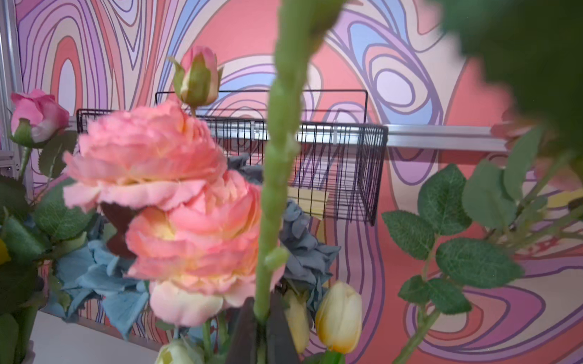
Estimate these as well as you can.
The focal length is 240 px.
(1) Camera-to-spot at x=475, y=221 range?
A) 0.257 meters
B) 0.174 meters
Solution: B)
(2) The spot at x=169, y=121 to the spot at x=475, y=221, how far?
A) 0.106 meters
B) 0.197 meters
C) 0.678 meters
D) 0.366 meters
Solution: B)
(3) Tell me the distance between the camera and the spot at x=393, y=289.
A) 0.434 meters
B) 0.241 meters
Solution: A)
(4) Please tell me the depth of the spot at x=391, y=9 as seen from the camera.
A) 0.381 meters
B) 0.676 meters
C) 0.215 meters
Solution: A)
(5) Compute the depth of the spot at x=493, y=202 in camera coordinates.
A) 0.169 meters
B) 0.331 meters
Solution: A)
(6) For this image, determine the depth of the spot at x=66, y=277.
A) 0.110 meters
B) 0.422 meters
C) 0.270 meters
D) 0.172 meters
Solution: D)
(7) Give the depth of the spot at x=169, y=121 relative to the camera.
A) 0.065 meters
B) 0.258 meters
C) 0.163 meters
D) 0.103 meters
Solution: D)
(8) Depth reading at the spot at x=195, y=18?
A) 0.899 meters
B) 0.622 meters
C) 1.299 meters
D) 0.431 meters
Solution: D)
